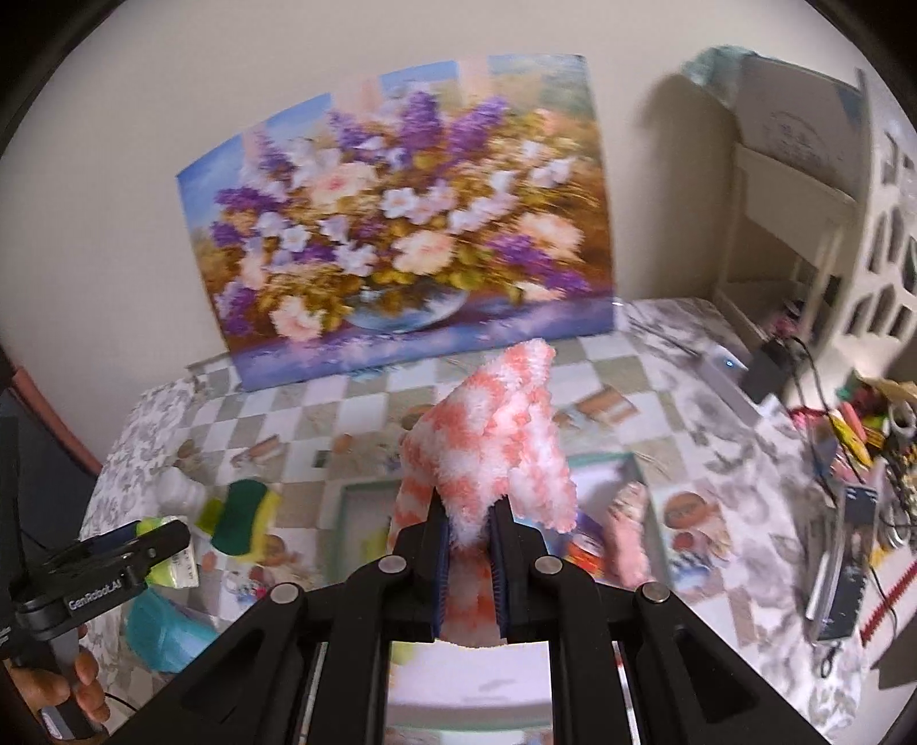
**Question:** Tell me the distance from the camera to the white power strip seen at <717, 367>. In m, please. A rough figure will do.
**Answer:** 0.35 metres

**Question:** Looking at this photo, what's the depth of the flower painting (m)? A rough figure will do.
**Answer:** 0.38 metres

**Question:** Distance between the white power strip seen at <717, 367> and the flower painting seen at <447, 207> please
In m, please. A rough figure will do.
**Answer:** 0.39 metres

